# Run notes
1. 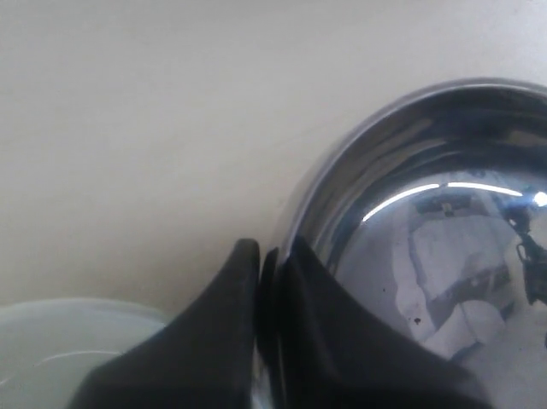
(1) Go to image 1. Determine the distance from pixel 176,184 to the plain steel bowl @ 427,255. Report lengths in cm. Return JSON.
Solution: {"result_cm": 10}
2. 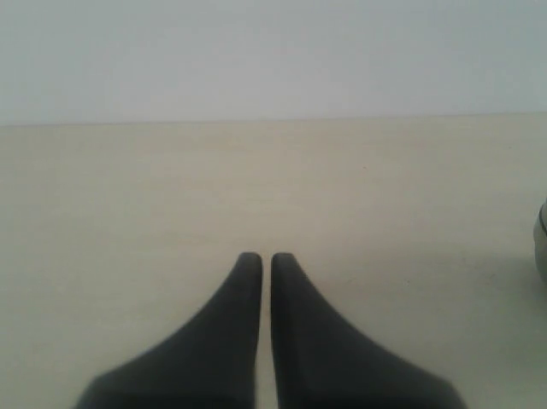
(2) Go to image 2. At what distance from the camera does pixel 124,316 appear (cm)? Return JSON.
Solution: {"result_cm": 35}
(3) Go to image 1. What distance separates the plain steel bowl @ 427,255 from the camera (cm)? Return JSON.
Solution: {"result_cm": 15}
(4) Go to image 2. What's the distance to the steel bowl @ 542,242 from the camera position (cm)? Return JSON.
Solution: {"result_cm": 33}
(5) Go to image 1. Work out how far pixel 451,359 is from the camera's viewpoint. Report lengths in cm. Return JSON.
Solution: {"result_cm": 15}
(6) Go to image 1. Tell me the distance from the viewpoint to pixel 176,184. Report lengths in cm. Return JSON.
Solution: {"result_cm": 17}
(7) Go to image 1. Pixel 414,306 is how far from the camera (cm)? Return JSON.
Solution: {"result_cm": 15}
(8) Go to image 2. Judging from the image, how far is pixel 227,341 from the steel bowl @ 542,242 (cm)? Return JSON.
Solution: {"result_cm": 34}
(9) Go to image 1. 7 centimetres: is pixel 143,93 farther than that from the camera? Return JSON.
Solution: {"result": true}
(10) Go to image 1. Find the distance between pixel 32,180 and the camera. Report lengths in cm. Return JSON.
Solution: {"result_cm": 16}
